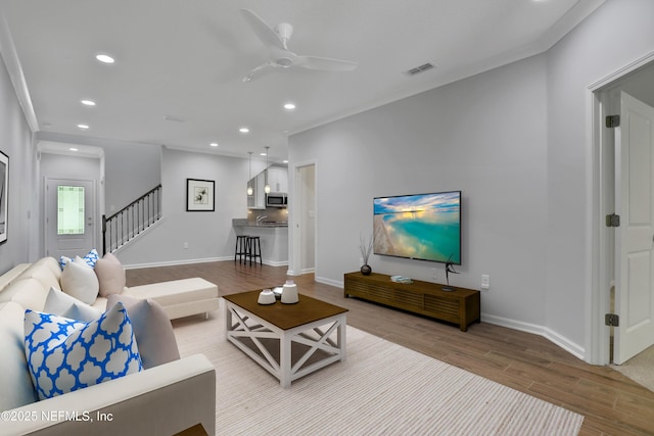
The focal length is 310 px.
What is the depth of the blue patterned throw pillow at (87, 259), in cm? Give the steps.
Edges: (59, 266), (99, 257)
True size ≈ 40.2 cm
Apparent size = √((99 - 59)² + (266 - 257)²) = 41 px
Distance = focal length × true size / apparent size = 310 × 40.2 / 41 = 304.0 cm
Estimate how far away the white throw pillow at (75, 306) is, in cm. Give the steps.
Edges: (46, 296), (99, 317)
True size ≈ 23.9 cm
Apparent size = √((99 - 46)² + (317 - 296)²) = 57 px
Distance = focal length × true size / apparent size = 310 × 23.9 / 57 = 130.0 cm
